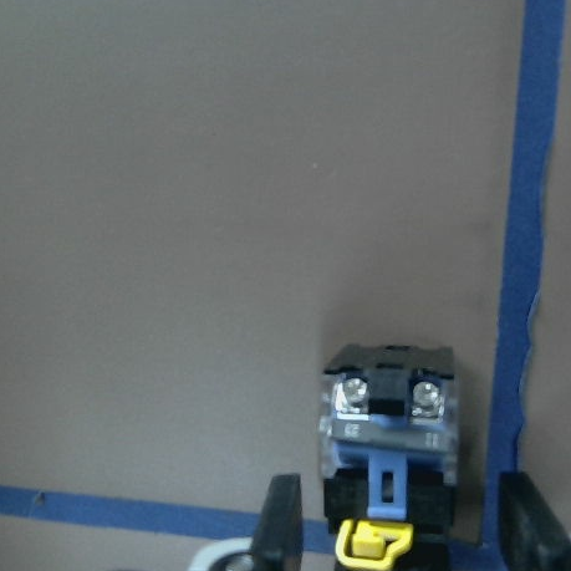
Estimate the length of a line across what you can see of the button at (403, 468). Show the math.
Physical span ≈ 3.1 cm
Edges: (320, 468), (458, 468)
Apparent span = 458 − 320 = 138 px
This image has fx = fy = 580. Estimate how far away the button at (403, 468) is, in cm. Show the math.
Depth = focal length × physical span ÷ apparent span = 580 × 3.1 ÷ 138 = 13.0 cm
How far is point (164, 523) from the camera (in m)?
0.173
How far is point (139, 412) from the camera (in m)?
0.171
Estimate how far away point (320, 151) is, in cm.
15.5
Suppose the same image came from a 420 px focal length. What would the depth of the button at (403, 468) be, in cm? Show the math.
Depth = focal length × physical span ÷ apparent span = 420 × 3.1 ÷ 138 = 9.4 cm
